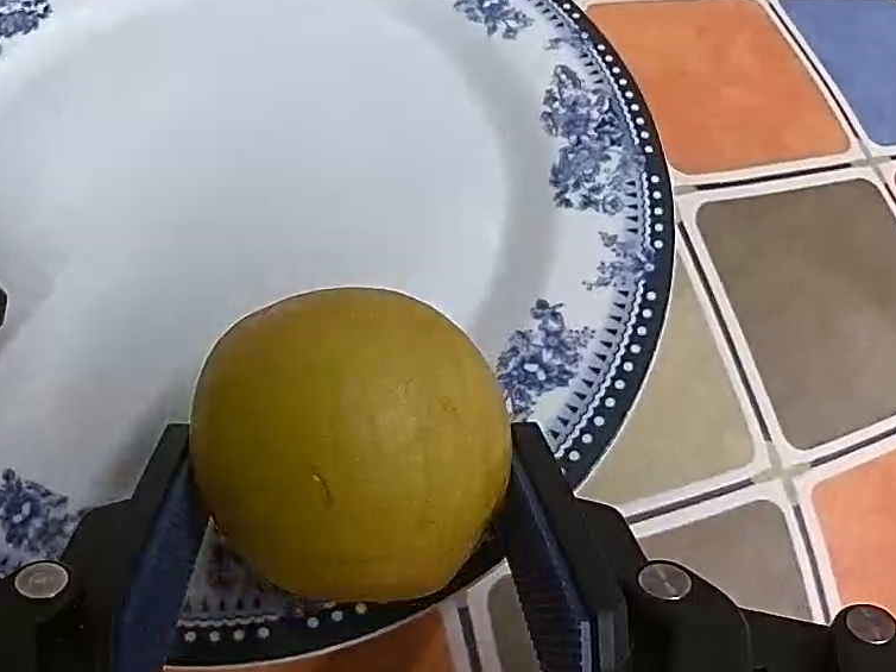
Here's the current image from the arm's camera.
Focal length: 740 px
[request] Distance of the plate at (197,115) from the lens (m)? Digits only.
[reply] 0.187
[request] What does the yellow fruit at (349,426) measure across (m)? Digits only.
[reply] 0.045
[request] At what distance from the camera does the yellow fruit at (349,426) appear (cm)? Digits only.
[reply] 8.9
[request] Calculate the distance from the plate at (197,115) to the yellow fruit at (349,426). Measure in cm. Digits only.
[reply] 12.0
